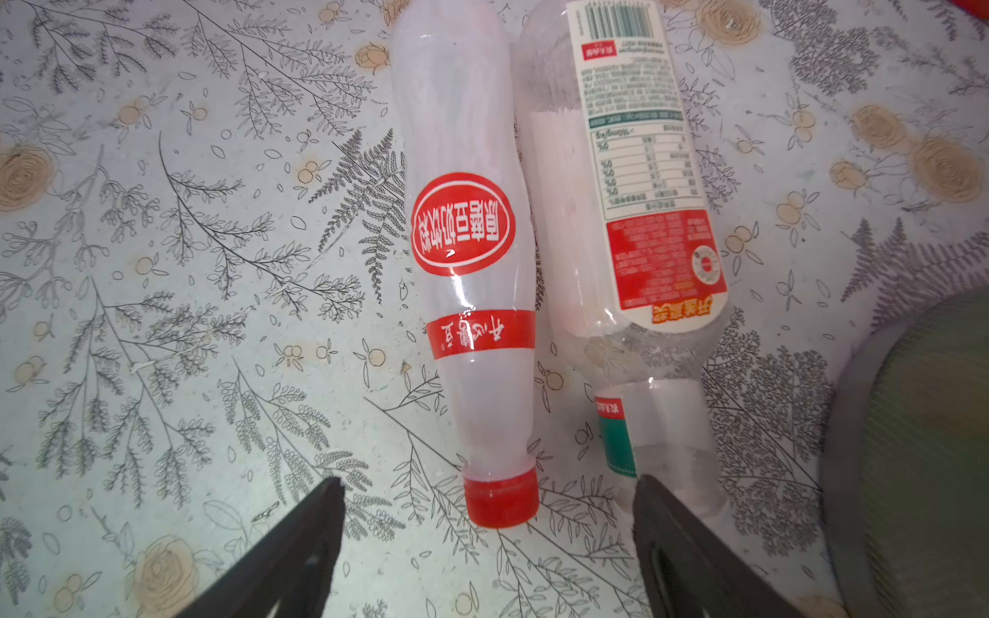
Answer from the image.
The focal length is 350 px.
**Question:** What's the tool-frame vertical offset between the gripper's line and the red oval label?
**Answer:** 5.7cm up

**Question:** Before approaching the red-and-white bottle at (451, 78), how far must I move horizontally and vertically to be lined up?
**Answer:** 1.3cm to the left, then 9.9cm up

**Question:** Tell me how far into the scene the red-and-white bottle at (451, 78) sits, measured from the camera.
**Answer:** 13.9cm

